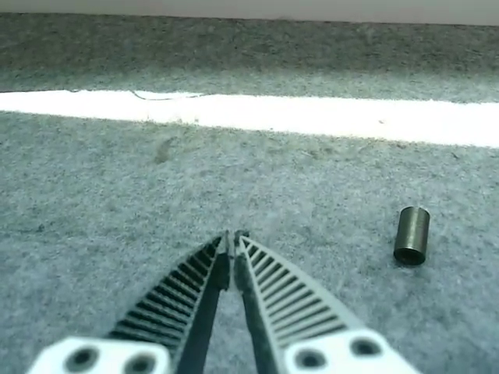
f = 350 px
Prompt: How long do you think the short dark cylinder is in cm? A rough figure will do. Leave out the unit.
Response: 4

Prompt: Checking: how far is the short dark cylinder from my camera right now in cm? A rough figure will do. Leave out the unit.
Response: 21

